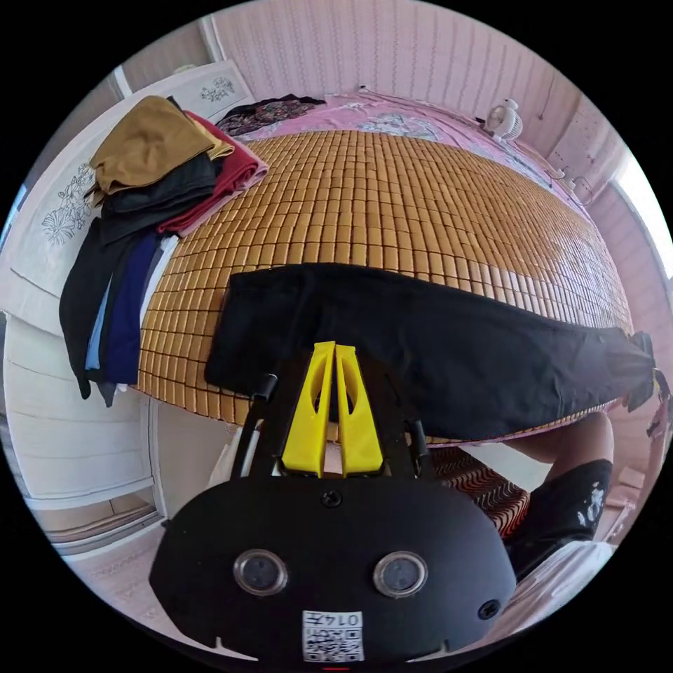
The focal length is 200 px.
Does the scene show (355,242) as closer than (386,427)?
No

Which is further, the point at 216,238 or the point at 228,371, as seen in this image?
the point at 216,238

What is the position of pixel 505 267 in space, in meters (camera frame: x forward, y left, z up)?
(0.264, -0.295, 0.134)

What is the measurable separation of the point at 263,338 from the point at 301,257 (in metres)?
0.130

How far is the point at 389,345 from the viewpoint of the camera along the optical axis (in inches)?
9.16

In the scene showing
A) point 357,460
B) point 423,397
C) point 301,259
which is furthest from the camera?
point 301,259

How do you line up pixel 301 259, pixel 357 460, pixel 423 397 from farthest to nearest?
pixel 301 259 > pixel 423 397 > pixel 357 460

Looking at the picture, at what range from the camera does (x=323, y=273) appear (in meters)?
0.254

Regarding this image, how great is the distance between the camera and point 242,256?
0.280 m

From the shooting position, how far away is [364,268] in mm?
252

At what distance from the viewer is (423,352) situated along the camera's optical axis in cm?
23.0

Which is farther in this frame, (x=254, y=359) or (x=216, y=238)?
(x=216, y=238)

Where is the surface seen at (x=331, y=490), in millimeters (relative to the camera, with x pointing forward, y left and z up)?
(47, 3, -42)

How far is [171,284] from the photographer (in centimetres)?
28.5

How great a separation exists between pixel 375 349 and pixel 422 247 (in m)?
0.182

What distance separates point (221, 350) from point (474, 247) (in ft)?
1.438

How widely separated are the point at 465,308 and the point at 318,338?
0.206 meters

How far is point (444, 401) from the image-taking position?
21.7 centimetres

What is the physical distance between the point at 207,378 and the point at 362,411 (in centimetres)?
25.6

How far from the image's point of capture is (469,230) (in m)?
0.288

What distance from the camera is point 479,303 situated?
244mm

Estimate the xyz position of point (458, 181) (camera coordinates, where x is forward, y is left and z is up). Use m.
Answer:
(0.328, -0.283, 0.389)

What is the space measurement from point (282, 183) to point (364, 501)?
0.495 m
